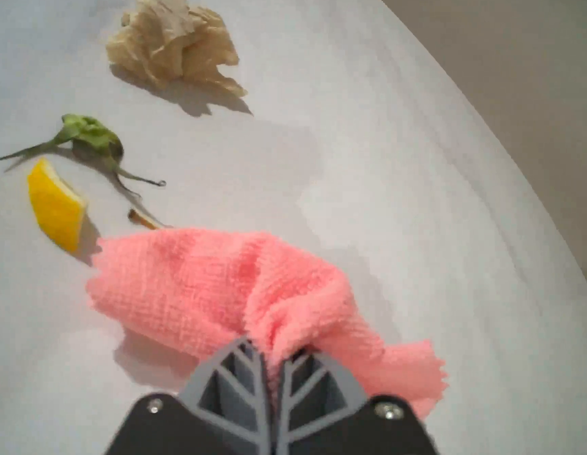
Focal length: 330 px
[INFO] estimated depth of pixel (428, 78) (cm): 50.2
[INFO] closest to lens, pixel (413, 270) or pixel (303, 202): pixel (303, 202)
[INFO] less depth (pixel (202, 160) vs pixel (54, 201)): pixel (54, 201)
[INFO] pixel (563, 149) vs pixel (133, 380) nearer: pixel (133, 380)
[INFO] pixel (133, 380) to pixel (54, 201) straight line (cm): 6.6
